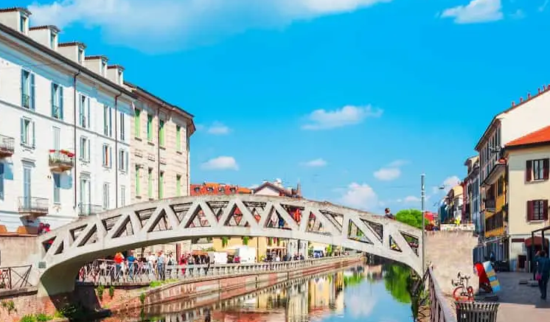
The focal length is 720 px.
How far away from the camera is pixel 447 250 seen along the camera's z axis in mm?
20379

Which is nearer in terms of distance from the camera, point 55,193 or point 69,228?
point 69,228

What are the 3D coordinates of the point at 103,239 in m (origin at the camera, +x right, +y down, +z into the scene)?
(-5.87, 2.69, 24.03)

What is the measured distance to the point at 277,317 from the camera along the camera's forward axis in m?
31.9

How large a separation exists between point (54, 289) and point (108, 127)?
1817cm

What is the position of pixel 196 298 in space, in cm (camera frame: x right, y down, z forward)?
(-432, 754, 3881)

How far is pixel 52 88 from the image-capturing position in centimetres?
3670

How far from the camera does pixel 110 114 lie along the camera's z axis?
4369 cm

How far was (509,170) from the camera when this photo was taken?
139 ft

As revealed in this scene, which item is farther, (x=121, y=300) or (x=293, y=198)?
(x=121, y=300)

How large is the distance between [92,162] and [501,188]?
2649cm

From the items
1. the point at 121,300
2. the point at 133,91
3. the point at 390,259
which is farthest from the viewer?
the point at 133,91

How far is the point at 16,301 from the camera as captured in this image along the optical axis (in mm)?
23465

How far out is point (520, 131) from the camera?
51989mm

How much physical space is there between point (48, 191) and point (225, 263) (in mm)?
21004

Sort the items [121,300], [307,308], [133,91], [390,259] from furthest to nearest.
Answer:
[133,91]
[307,308]
[121,300]
[390,259]

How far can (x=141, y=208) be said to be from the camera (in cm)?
2415

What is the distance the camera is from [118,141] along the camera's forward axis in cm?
4451

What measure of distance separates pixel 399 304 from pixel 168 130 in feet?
73.3

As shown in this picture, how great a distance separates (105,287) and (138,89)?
61.2 ft

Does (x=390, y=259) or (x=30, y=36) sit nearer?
(x=390, y=259)

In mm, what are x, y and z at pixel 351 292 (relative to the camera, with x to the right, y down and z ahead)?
(5053, 8822, 47980)

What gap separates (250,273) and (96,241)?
28.3 metres
